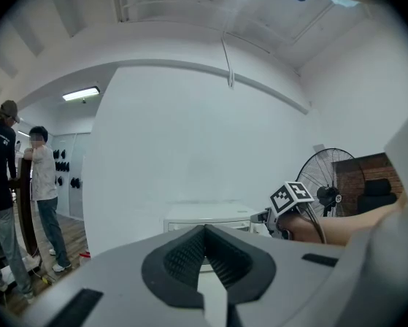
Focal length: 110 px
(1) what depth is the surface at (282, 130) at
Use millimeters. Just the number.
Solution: 917
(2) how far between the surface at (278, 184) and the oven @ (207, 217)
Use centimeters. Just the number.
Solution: 74.1
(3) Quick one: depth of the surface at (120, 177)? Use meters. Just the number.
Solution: 0.553
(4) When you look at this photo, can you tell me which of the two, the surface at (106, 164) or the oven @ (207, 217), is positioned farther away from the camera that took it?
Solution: surface at (106, 164)
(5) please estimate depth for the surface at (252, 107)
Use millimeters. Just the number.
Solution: 858
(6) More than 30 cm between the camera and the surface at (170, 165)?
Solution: yes
